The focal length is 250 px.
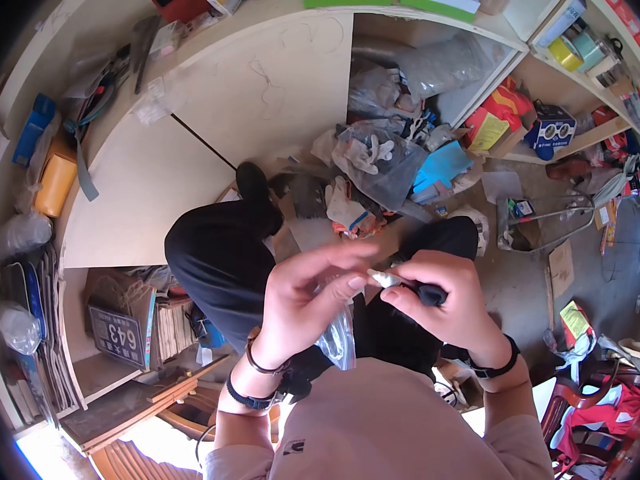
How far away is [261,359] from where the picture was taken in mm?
225

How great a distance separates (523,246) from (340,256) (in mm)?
1318

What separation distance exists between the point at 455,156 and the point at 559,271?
3.891ft

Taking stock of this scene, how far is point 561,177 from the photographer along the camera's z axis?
101.4 centimetres

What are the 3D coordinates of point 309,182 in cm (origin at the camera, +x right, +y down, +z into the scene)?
(-3.1, -17.5, 73.4)

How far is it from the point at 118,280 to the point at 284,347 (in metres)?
0.732

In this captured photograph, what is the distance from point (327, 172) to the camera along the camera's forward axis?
77.0 cm

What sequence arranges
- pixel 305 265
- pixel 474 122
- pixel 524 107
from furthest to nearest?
1. pixel 474 122
2. pixel 524 107
3. pixel 305 265

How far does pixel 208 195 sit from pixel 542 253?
1646mm

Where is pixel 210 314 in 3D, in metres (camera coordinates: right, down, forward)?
(-0.203, 0.136, 0.408)

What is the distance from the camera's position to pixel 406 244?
0.812 metres

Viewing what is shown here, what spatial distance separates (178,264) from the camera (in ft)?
1.221

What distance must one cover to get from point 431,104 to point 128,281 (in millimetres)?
1343

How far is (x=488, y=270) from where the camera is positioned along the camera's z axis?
1.052 meters

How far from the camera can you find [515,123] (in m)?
0.597

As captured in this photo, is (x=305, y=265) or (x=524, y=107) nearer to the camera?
(x=305, y=265)

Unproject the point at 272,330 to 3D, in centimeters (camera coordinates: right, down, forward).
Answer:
(-4.3, 8.0, 20.8)

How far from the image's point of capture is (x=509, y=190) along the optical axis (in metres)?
1.010

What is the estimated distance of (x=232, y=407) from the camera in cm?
27.5

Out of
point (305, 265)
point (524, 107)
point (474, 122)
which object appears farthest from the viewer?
point (474, 122)

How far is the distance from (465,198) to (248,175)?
1010 millimetres

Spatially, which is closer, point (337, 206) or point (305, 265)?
point (305, 265)
